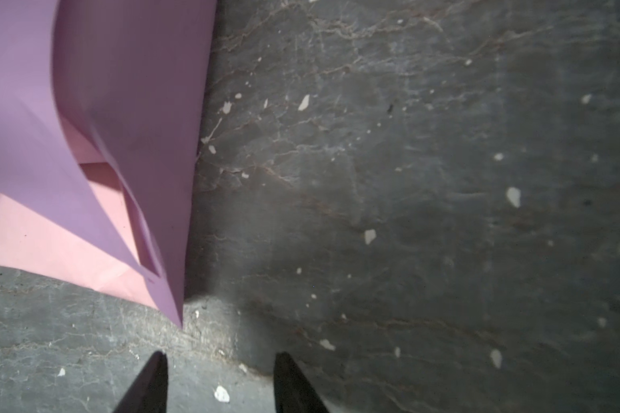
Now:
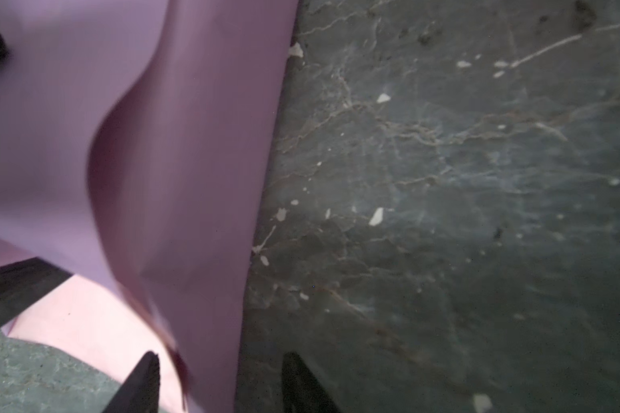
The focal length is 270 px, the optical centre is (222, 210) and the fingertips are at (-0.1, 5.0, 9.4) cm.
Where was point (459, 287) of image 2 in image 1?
[361, 152]
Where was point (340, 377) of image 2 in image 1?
[271, 235]
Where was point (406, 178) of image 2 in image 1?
[328, 68]
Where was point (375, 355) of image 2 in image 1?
[298, 214]
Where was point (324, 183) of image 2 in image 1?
[263, 77]
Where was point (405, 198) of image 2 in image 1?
[327, 85]
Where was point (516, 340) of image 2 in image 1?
[395, 187]
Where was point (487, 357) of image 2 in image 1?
[376, 202]
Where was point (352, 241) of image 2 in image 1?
[284, 125]
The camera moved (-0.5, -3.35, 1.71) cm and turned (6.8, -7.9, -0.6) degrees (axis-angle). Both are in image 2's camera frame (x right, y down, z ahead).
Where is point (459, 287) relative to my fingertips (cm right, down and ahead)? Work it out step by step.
Match in image 1: (361, 152)
Lens distortion: small, but non-square pixels can throw off triangulation
Depth by eye ≈ 9.1 cm
Right of the camera ≈ 8.1 cm
Down from the camera ≈ 2.4 cm
Offset = (right, down, depth) − fingertips = (8.1, 2.4, 9.1) − (-0.1, 5.0, 9.4) = (8.2, -2.6, -0.3) cm
Between the fingers? no
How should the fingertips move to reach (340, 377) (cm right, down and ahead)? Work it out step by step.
Match in image 1: (271, 235)
Lens distortion: small
Without the rotation = (271, 235) rotated by (-6.8, 7.9, 0.6) degrees = (312, 270)
Shift in y = 270 − 377 = -107 px
Pixels from centre = 270 − 210 = 60 px
Depth = (focal length × move down − pixels from centre × move ahead) ÷ shift = (270 × (-3.35) − 60 × 1.71) ÷ (-107) = (-904.5 − 102.6) ÷ (-107) = -1007.1 ÷ (-107) = 9.4 cm
Right of the camera ≈ 4.2 cm
Down from the camera ≈ 5.5 cm
Offset = (right, down, depth) − fingertips = (4.2, 5.5, 9.4) − (-0.1, 5.0, 9.4) = (4.3, 0.5, 0.0) cm
Between the fingers? maybe
